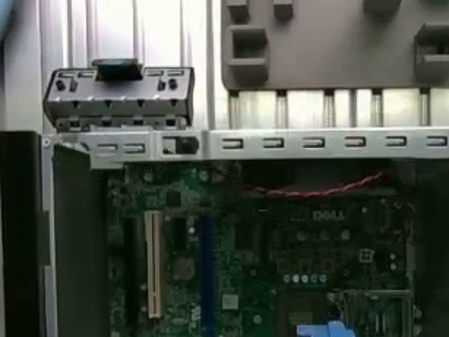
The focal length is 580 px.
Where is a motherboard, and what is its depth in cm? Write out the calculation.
Location: (224, 263)
Edge pixels: (111, 313), (413, 307)
Apparent size = √((413 − 111)² + (313 − 307)²) = 302 px
Real size ≈ 24.5 cm
Distance from the camera = focal length × real size / apparent size = 580 × 24.5 / 302 = 47.1 cm
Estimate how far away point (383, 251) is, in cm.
46.7
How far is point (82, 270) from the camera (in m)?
0.392
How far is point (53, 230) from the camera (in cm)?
32.2
